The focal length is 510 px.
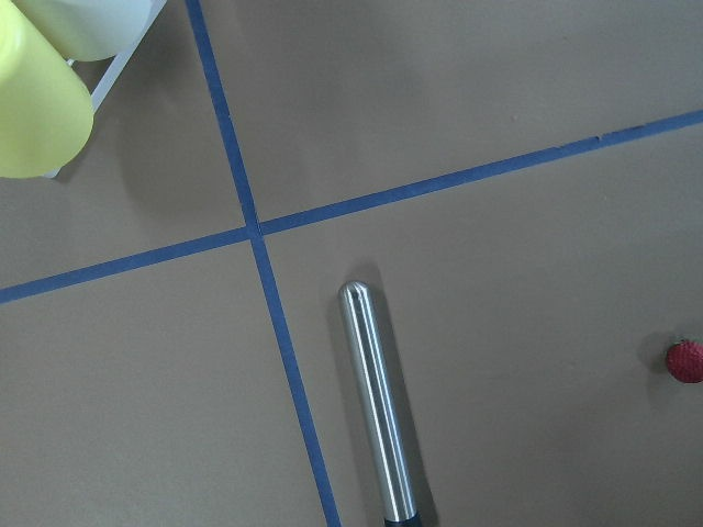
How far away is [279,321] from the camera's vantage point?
14.68 inches

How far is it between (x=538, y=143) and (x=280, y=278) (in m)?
0.21

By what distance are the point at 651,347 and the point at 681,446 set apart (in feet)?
0.27

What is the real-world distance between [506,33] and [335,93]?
13.3cm

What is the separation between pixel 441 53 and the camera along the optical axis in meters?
0.37

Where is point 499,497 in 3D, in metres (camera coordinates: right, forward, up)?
(0.112, 0.387, -0.176)

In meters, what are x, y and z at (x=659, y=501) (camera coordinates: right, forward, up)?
(0.239, 0.394, -0.182)

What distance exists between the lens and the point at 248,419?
1.229 feet

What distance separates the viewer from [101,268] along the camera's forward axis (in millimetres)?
364

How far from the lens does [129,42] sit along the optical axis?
291 millimetres

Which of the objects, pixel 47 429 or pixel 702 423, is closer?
pixel 47 429

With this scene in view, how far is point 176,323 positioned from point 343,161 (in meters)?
0.17

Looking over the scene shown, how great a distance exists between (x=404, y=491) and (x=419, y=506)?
34mm

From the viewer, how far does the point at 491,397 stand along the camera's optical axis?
1.259 feet

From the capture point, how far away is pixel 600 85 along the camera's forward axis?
378 mm

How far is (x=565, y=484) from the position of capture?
0.39 m

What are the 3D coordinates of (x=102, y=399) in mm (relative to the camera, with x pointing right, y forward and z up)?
(-180, 368, -96)

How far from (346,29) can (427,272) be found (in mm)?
185

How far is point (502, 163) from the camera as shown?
377 millimetres

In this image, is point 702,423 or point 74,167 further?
point 702,423
